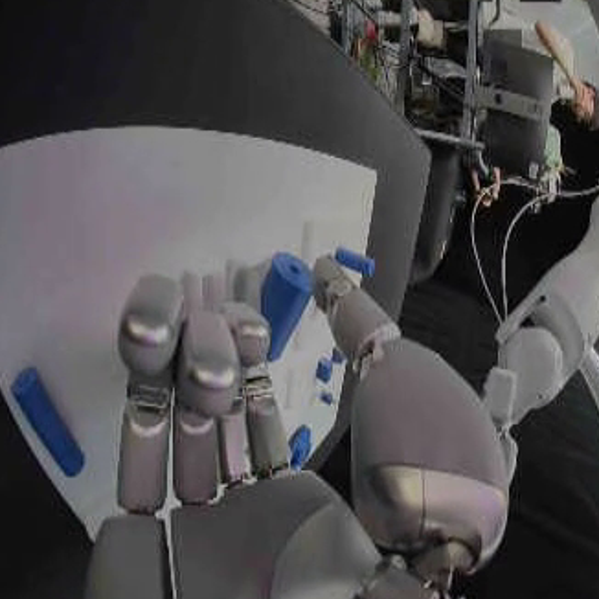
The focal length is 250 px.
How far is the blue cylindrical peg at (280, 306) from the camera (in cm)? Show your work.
Actual span: about 2.9 cm
Opposite edges: (261, 300), (301, 313)
Apparent span = sqrt((301 - 261)^2 + (313 - 300)^2) = 42 px
Depth = focal length * actual span / apparent span = 250 * 2.9 / 42 = 17.3 cm
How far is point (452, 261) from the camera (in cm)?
250.3
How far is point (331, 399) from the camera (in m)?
0.336
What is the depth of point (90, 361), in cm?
10.1
